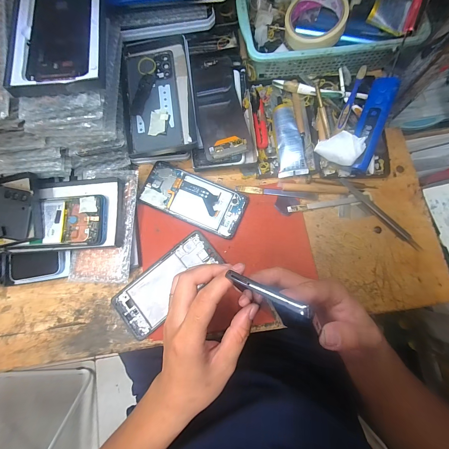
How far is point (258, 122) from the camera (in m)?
0.388
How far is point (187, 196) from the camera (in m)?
0.365
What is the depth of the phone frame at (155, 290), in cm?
35.0
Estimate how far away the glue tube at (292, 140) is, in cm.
38.2
